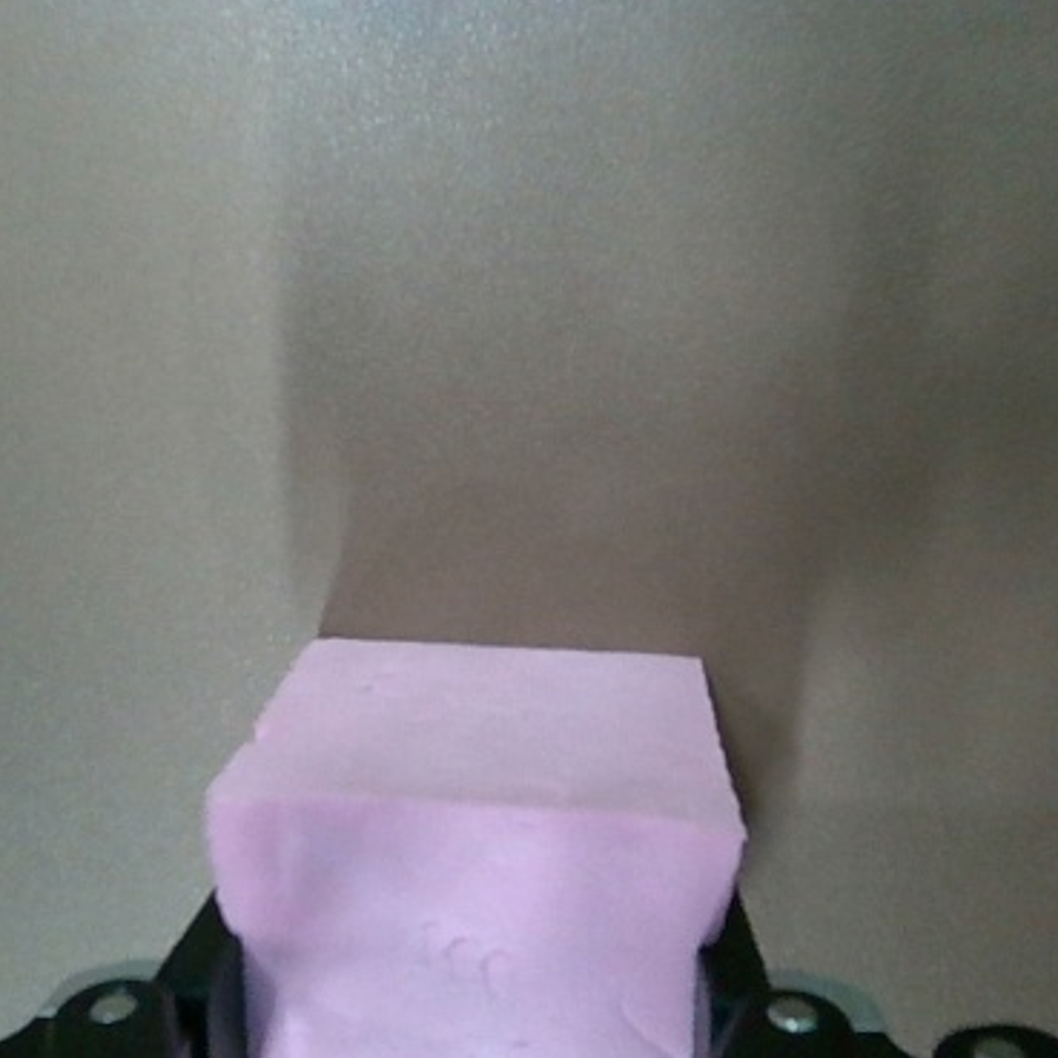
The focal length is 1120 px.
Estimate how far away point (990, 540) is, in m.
0.171
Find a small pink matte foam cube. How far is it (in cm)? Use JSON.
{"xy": [474, 844], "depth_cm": 12.6}
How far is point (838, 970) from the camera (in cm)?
18.9
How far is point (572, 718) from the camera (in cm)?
15.2
